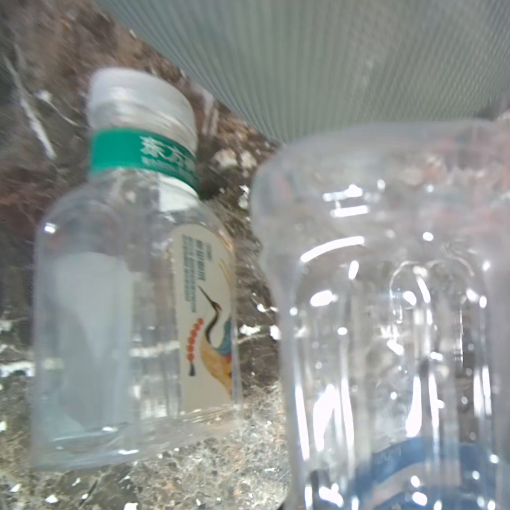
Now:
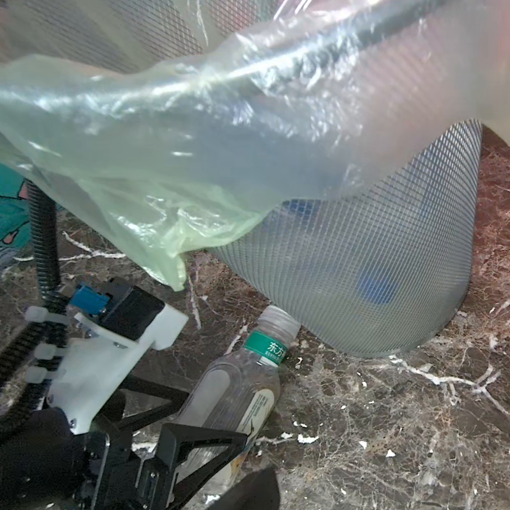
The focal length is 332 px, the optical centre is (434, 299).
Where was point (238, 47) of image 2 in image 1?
out of view
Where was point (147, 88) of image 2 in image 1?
out of view
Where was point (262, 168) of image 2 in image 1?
out of view
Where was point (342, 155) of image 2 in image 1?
out of view
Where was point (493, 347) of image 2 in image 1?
out of view
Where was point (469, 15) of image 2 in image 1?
out of view
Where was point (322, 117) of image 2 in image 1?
out of view
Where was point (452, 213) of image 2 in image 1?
out of view
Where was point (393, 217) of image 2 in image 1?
out of view
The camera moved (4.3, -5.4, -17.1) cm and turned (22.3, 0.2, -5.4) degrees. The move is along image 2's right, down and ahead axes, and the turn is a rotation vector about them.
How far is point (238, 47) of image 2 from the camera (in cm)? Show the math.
Match in image 1: out of view, so can't triangulate
Depth by eye ≈ 9.5 cm
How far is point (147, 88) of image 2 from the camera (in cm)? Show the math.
Match in image 1: out of view, so can't triangulate
Depth by eye ≈ 9.2 cm
